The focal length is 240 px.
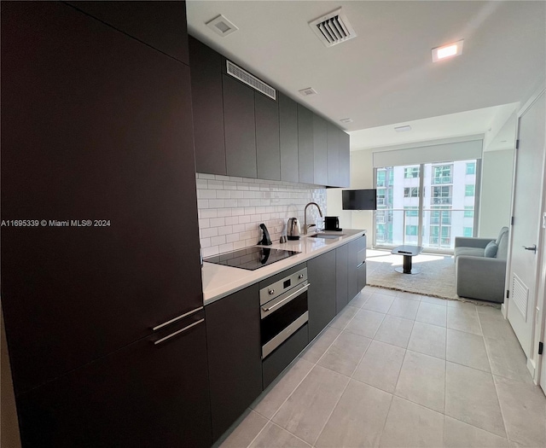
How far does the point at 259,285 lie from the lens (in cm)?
151

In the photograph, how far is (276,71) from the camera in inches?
74.5

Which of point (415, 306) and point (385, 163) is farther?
point (385, 163)

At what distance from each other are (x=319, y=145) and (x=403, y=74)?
1111mm

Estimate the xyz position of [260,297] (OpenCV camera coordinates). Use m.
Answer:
(-0.08, 0.47, 1.52)

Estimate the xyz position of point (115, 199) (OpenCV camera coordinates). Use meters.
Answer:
(-0.57, -0.09, 0.86)

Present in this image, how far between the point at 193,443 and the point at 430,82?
3059 millimetres

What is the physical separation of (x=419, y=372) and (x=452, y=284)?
245 cm

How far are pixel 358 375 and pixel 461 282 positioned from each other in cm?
229

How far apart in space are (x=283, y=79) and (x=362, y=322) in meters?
2.62

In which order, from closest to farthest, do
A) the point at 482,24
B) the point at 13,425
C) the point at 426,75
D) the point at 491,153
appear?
1. the point at 13,425
2. the point at 482,24
3. the point at 426,75
4. the point at 491,153

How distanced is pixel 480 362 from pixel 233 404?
2.09 m

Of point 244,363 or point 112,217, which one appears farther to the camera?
point 244,363

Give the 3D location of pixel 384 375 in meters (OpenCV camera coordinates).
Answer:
(0.89, 1.21, 1.91)

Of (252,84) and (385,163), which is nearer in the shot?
(252,84)

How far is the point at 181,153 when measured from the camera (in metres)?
1.07

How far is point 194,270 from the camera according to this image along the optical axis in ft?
3.75

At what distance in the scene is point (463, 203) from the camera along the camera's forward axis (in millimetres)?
5438

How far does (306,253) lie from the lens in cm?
202

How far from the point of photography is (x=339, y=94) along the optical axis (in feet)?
7.55

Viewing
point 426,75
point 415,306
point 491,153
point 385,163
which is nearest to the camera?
point 426,75

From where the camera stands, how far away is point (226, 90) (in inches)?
66.3

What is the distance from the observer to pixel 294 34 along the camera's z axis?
4.83 ft
